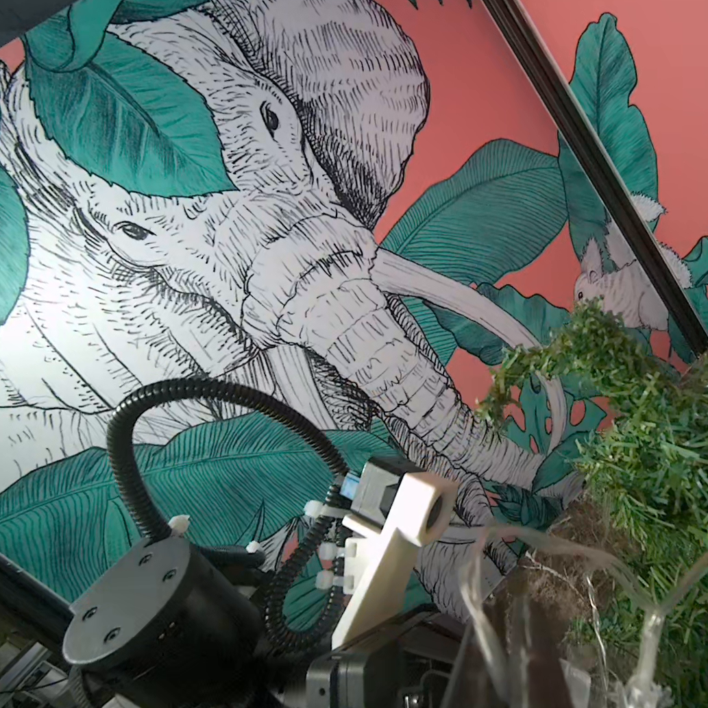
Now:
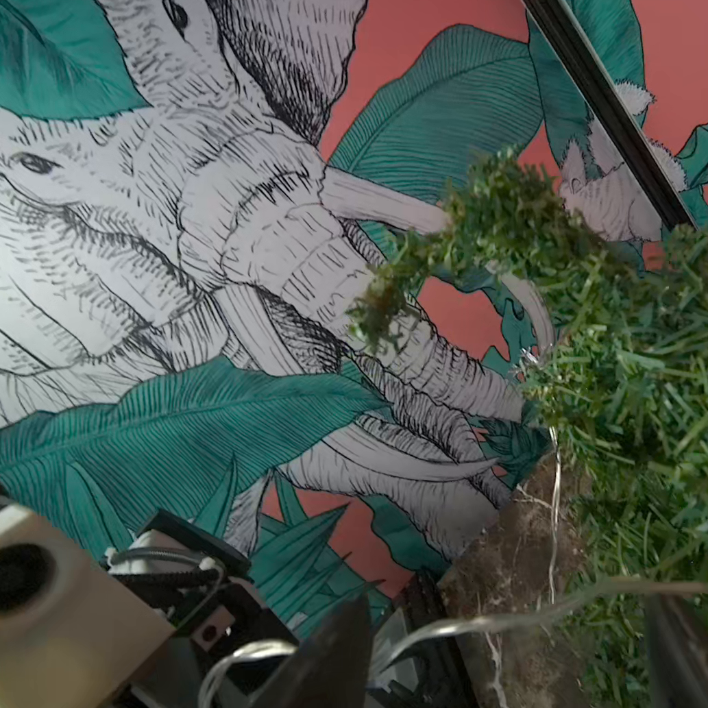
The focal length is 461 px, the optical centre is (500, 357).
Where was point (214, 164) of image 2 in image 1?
[284, 240]
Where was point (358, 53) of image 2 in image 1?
[414, 157]
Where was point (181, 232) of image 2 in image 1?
[246, 295]
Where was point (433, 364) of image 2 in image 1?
[455, 429]
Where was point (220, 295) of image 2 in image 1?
[272, 353]
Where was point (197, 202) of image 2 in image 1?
[264, 271]
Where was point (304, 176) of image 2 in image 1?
[358, 255]
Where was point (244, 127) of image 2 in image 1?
[312, 211]
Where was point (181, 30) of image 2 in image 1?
[271, 131]
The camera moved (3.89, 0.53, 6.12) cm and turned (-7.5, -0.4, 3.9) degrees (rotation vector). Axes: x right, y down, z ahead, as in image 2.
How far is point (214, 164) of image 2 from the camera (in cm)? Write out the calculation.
Same point in image 1: (284, 240)
Lens distortion: small, but non-square pixels can throw off triangulation
Estimated depth ≈ 57.5 cm
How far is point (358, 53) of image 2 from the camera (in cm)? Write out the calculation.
Same point in image 1: (414, 157)
Lens distortion: small, but non-square pixels can throw off triangulation
Estimated depth ≈ 61.3 cm
